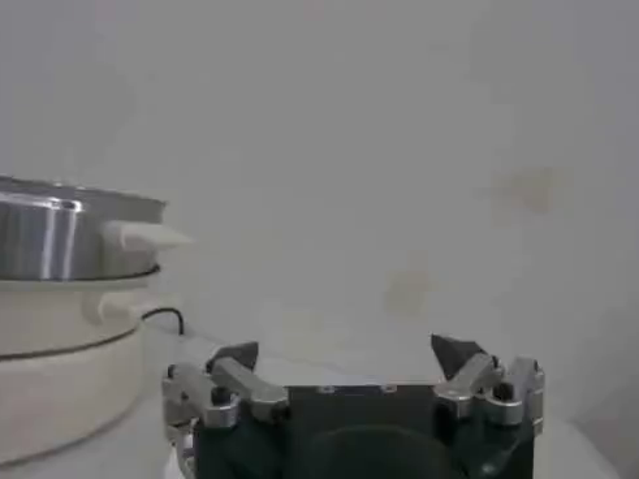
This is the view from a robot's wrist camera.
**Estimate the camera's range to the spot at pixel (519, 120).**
597 mm or so.

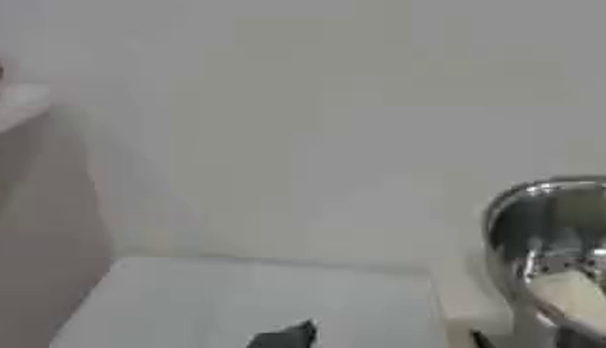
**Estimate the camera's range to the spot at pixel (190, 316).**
714 mm or so.

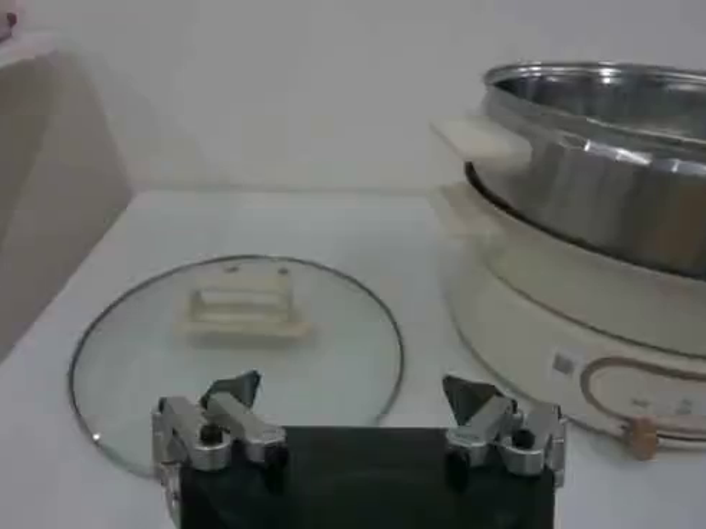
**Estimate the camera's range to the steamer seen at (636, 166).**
258 mm or so.

